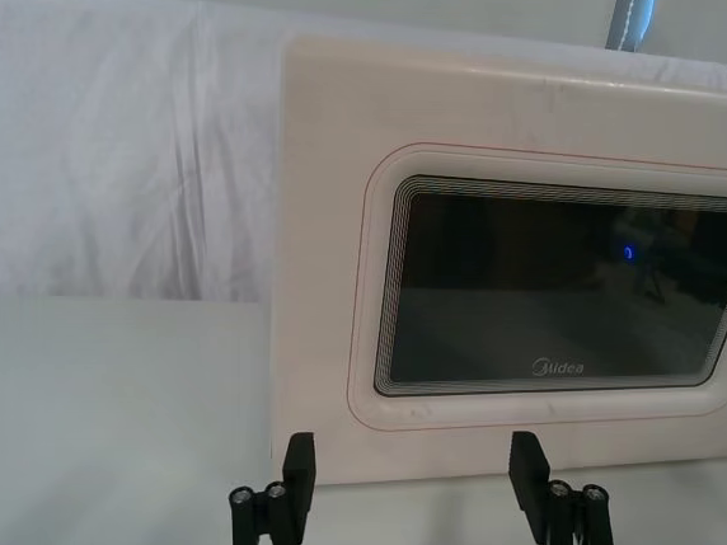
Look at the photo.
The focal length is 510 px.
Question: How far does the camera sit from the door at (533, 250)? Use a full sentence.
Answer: The camera sees the door at (533, 250) at a depth of 27 cm.

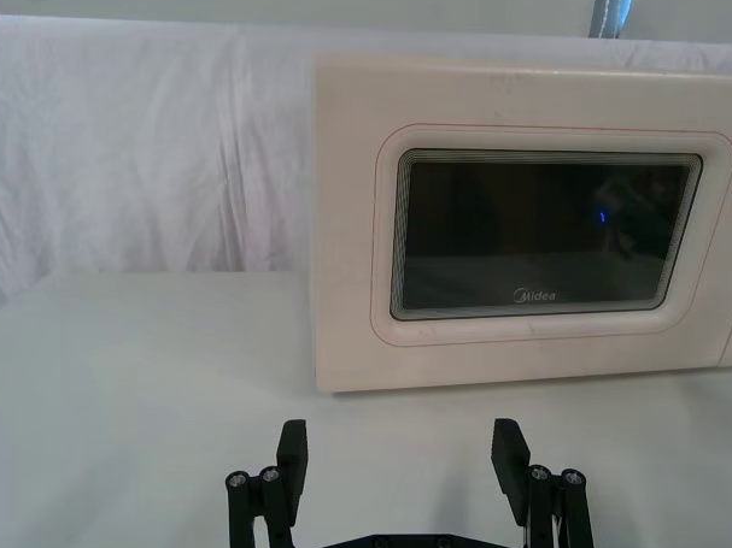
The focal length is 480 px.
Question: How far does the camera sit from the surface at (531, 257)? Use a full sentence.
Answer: The camera sees the surface at (531, 257) at a depth of 35 cm.

